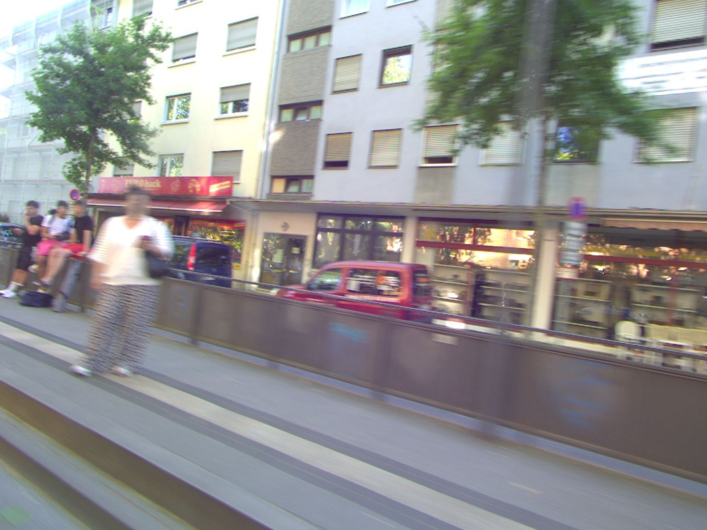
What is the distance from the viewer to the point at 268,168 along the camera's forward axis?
17975 mm

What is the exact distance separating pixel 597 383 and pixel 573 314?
32.0 feet

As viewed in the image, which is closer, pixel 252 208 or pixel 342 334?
pixel 342 334

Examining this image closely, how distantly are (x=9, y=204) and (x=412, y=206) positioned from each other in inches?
1200

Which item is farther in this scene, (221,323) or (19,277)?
(19,277)

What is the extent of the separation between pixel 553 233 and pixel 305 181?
9187 millimetres

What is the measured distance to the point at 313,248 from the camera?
16.5 meters

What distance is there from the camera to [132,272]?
3901mm

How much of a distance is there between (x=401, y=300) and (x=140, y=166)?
15.4 meters

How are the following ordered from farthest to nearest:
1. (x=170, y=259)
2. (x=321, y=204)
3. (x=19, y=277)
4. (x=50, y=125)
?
1. (x=50, y=125)
2. (x=321, y=204)
3. (x=19, y=277)
4. (x=170, y=259)

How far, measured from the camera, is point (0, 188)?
28.5 meters

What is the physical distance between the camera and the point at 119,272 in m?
3.88

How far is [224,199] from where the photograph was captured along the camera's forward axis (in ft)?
57.2

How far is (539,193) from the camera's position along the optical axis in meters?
8.54

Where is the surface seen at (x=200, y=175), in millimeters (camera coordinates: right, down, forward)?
(-6995, -3952, 20071)

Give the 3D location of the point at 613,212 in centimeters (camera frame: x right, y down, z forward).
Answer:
(599, -116, 1010)

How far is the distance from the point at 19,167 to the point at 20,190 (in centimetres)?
139

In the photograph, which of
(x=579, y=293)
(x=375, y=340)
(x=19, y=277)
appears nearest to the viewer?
(x=375, y=340)

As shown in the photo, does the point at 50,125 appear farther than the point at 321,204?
Yes

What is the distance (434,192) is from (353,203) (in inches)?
103

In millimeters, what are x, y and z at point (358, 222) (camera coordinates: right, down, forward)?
(184, -1656, 17856)

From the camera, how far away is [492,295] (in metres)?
13.5

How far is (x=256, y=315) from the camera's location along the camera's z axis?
5.31 metres
